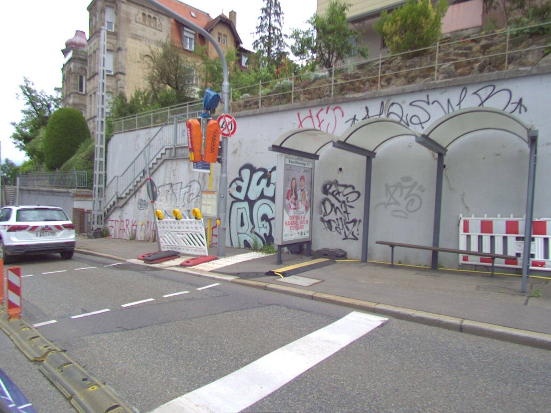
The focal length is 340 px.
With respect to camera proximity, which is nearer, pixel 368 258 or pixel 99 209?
pixel 368 258

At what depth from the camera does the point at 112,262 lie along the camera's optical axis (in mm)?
9940

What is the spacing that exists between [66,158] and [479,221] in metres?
23.9

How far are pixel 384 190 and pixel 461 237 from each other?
73.0 inches

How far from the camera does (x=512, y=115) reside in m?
5.00

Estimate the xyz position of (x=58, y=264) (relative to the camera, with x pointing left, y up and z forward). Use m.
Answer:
(6.08, -1.57, 9.51)

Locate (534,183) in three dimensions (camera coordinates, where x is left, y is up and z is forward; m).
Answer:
(-4.52, 0.38, 6.10)

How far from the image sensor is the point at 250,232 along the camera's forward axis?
10324 mm

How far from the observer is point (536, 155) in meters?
6.02

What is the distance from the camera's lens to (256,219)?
402 inches

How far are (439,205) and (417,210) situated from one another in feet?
1.52

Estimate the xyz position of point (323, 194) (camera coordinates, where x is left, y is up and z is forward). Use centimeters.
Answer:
(-124, 30, 896)

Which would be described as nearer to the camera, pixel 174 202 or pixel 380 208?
pixel 380 208

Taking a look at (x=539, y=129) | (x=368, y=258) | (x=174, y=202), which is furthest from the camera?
(x=174, y=202)

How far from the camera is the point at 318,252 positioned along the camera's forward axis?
27.8 feet

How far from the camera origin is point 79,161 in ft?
65.1

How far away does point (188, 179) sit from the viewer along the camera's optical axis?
12.3m

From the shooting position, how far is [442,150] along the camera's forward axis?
7.34 metres

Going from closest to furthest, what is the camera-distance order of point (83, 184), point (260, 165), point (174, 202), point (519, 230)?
point (519, 230)
point (260, 165)
point (174, 202)
point (83, 184)

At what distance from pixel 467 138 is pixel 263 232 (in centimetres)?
559

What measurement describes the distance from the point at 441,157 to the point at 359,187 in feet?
6.58

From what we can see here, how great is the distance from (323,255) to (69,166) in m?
18.6

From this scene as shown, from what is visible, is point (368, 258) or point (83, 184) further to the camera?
point (83, 184)
